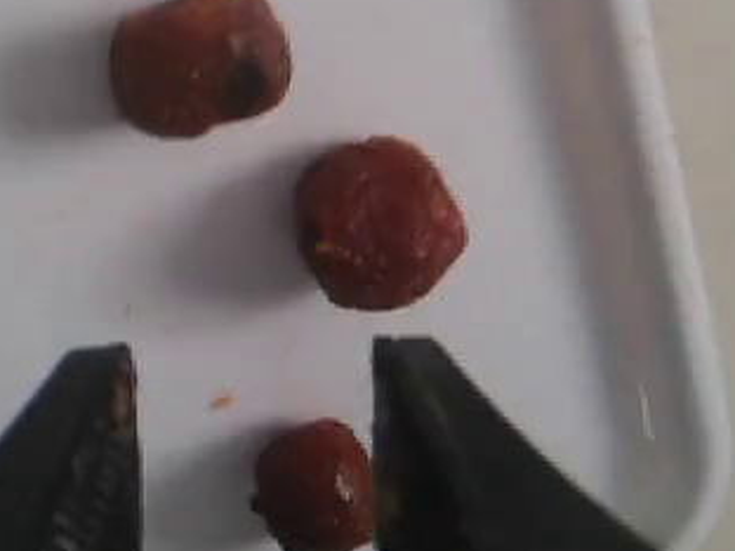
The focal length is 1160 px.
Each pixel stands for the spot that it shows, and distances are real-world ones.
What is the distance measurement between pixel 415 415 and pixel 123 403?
27mm

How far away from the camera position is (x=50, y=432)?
9.7 cm

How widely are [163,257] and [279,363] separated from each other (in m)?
0.030

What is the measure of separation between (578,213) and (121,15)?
0.095 metres

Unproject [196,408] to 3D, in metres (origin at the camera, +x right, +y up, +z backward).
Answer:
(-0.030, -0.023, -0.207)

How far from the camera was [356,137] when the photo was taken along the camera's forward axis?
0.655 ft

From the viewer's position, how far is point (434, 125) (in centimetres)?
20.4

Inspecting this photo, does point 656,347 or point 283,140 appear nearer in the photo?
point 283,140

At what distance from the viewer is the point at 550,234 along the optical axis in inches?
8.71

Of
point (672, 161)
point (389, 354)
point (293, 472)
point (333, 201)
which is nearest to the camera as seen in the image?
point (389, 354)

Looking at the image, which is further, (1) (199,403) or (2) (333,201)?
(1) (199,403)

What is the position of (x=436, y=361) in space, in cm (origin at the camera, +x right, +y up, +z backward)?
(0.6, -0.8, -11.3)

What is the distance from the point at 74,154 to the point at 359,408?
0.073 metres

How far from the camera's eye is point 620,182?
0.225m

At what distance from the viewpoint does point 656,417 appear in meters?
0.250

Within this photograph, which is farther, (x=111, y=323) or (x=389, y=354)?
(x=111, y=323)

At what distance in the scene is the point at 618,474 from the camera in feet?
0.797

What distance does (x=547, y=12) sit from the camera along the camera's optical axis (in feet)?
0.678

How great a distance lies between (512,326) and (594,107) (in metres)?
0.044

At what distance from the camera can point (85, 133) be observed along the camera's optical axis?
0.181m

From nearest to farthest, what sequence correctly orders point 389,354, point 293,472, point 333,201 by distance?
1. point 389,354
2. point 333,201
3. point 293,472

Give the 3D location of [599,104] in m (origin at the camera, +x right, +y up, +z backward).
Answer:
(0.042, 0.032, -0.217)
